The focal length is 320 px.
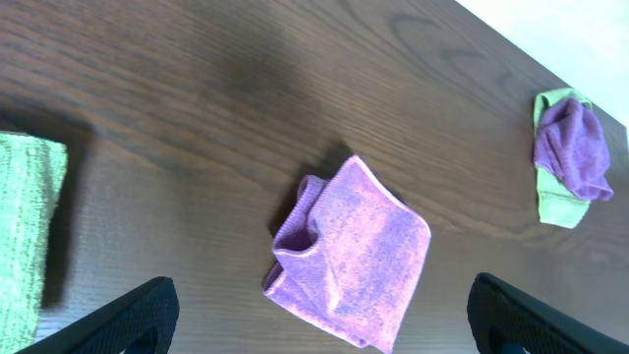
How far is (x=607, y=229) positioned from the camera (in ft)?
2.137

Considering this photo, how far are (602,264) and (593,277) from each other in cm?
5.3

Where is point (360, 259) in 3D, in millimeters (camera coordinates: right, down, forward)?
(40, 75, 296)

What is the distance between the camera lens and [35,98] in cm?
21.7

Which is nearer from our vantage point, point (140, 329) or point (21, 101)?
point (140, 329)

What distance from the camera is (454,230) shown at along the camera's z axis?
16.25 inches

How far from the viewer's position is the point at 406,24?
42.1 centimetres

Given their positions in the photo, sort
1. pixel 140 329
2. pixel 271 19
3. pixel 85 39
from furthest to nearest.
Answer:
pixel 271 19 → pixel 85 39 → pixel 140 329

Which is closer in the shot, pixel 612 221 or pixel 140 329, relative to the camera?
pixel 140 329

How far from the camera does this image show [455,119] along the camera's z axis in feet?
1.465

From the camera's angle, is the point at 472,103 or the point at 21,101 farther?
the point at 472,103

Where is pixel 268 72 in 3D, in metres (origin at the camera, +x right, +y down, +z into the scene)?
(-0.047, -0.102, 0.309)

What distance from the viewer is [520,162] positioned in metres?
0.518

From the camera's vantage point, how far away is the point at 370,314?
28.1 centimetres

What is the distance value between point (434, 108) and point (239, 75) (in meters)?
0.265

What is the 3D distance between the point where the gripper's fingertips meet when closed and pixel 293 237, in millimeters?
171

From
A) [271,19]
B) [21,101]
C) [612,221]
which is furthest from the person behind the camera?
[612,221]

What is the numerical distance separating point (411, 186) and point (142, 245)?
0.941ft

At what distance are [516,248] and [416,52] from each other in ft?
1.068

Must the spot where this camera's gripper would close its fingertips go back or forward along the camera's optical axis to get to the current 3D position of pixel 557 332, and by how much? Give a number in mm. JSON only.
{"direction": "back", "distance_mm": 35}

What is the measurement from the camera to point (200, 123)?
0.885 ft

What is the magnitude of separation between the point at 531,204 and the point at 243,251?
479 mm

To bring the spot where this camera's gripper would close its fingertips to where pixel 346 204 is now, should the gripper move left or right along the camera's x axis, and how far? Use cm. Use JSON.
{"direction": "right", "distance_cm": 2.8}

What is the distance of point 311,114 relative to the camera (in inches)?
12.84

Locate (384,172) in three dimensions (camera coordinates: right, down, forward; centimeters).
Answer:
(7.8, -0.6, 36.6)

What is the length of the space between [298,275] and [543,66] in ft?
2.131

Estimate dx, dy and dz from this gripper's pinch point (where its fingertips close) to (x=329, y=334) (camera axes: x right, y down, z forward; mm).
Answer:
(13, 116, 209)
